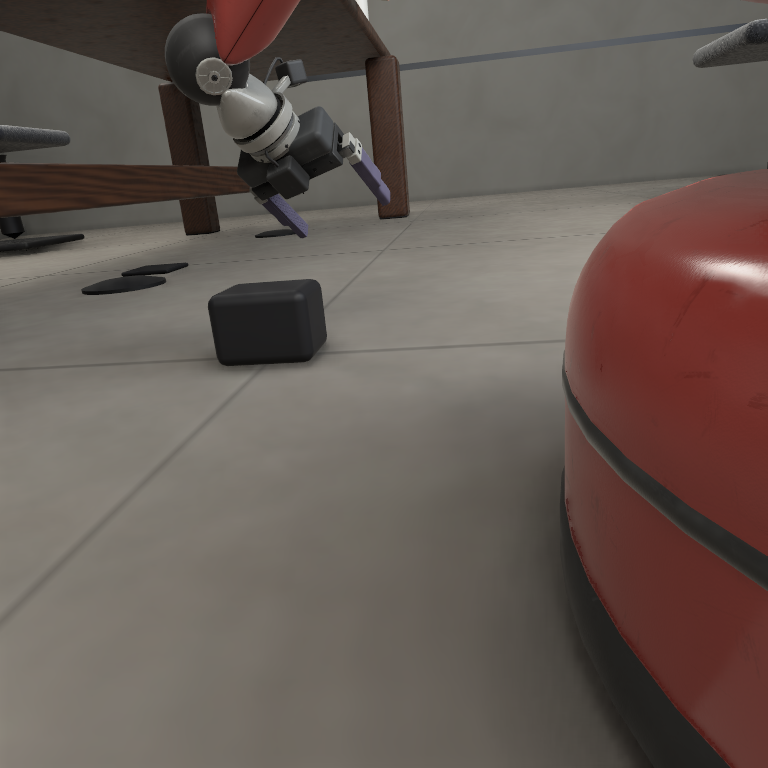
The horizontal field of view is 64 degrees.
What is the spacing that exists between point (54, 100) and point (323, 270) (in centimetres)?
441.4

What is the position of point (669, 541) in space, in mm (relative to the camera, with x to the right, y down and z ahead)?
(70, 38, 151)

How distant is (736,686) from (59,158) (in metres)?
5.590

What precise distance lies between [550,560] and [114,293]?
4.071ft

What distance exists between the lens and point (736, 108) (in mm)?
4083

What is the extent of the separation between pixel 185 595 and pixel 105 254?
7.718 ft

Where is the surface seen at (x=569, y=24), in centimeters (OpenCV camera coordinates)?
(121.5, -235.5, 404.7)

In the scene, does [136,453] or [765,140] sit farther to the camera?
[765,140]

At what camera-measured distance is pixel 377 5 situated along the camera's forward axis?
415.0 cm

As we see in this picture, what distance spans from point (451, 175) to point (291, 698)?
4.538 metres

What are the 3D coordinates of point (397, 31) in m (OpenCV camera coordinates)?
(0.091, -2.389, 4.186)

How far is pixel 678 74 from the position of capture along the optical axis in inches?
159.91

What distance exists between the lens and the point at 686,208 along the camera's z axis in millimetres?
192

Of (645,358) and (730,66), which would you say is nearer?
(645,358)

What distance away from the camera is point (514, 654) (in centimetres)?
24.3

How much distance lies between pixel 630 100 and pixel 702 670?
15.518 feet

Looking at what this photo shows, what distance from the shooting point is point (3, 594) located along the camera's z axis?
0.312m

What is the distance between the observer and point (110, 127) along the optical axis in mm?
4632

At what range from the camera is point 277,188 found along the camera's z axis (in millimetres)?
663

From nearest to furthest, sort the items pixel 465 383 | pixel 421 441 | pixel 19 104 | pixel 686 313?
pixel 686 313, pixel 421 441, pixel 465 383, pixel 19 104

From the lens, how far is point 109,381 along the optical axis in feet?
2.194

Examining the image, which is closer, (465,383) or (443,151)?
(465,383)

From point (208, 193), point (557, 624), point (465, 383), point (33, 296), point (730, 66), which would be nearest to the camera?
point (557, 624)
